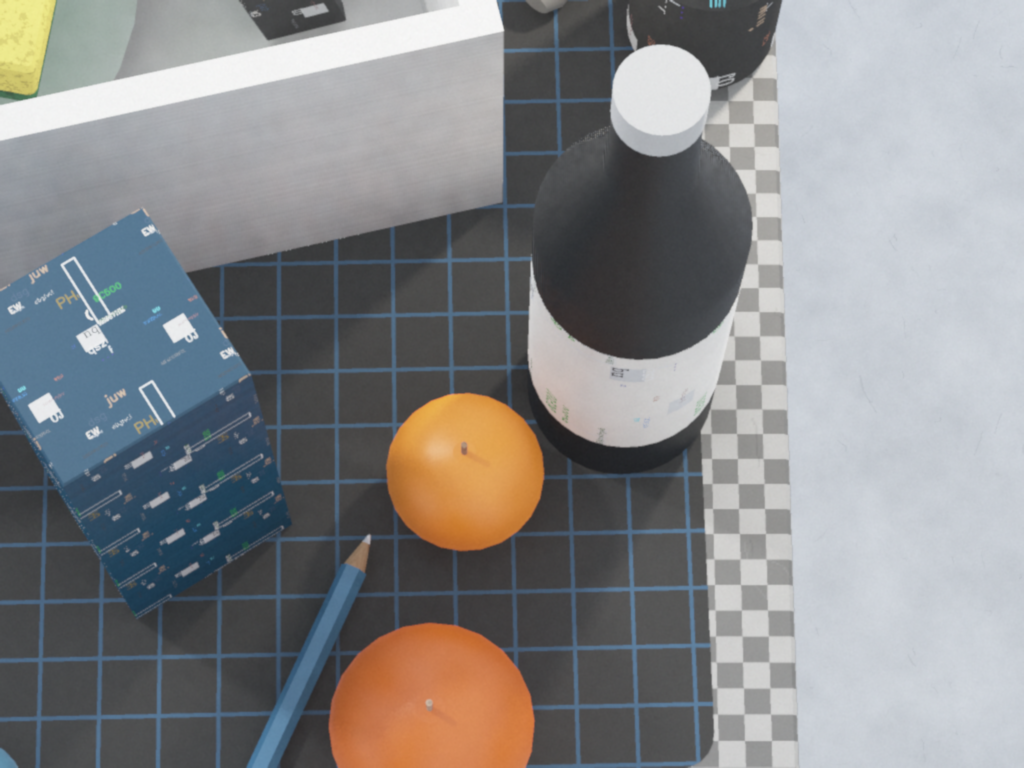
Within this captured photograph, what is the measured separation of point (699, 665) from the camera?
3.645ft

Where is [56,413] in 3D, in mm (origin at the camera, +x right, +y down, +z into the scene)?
(-151, 10, 932)

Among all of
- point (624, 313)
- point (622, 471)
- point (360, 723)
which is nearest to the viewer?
point (624, 313)

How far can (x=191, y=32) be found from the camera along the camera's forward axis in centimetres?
118.9

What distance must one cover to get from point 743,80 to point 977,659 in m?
0.79

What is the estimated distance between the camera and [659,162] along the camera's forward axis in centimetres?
87.7

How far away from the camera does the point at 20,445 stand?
1.14 metres

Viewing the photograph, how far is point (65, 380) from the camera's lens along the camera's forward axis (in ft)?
3.07

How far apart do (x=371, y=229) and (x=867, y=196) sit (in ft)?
2.86

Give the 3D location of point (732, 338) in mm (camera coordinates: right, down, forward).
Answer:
(91, -19, 1152)

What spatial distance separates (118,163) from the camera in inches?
40.85

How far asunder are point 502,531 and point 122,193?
19.5 cm

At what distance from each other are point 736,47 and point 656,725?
0.28 m

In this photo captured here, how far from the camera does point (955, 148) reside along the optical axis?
1.99 metres

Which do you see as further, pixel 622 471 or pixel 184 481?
pixel 622 471

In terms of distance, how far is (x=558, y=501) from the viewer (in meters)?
1.13

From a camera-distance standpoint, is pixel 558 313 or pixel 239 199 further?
pixel 239 199

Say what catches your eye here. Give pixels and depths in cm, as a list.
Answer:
- bottle (636,273): 93.7 cm
